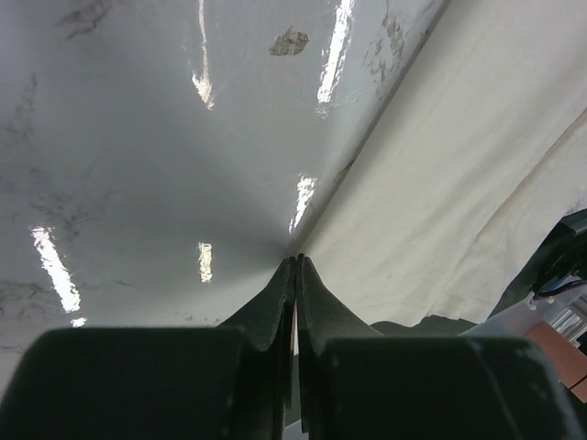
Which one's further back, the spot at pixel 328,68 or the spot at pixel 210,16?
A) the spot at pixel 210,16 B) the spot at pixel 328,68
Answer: B) the spot at pixel 328,68
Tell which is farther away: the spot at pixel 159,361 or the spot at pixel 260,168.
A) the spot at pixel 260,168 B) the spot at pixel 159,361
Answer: A) the spot at pixel 260,168
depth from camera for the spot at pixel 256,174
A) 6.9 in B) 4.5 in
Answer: B) 4.5 in
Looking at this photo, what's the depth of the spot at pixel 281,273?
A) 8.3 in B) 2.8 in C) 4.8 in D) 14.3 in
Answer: C) 4.8 in
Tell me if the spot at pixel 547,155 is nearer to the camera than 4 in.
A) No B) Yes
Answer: A) No
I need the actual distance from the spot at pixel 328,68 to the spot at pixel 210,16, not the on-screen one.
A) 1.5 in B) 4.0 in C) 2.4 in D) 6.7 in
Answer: A) 1.5 in
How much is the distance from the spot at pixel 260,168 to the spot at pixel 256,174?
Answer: 0.1 in
